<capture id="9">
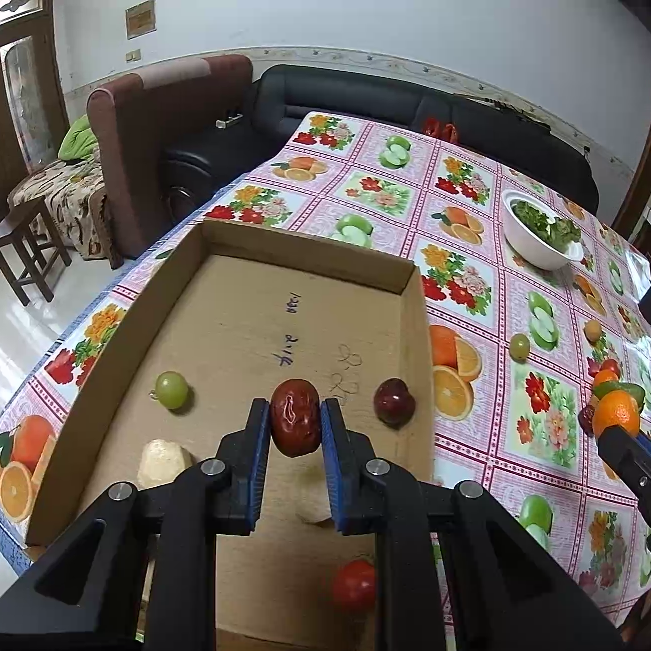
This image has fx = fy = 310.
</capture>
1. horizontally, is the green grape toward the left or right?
Left.
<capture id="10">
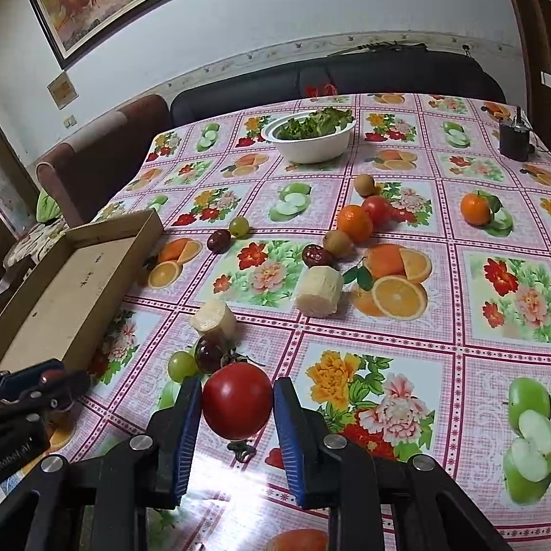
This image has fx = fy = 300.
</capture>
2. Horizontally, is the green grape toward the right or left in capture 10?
Left.
